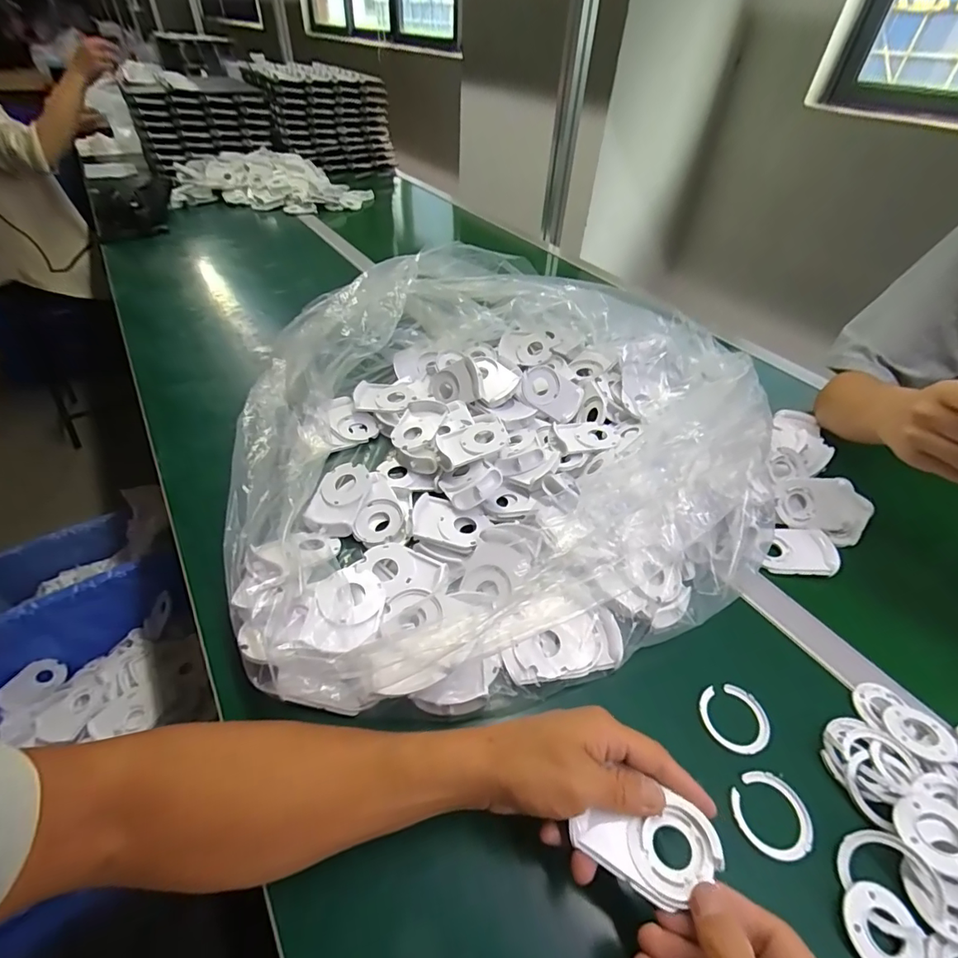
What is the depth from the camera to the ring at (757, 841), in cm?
33.0
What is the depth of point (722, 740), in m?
0.374
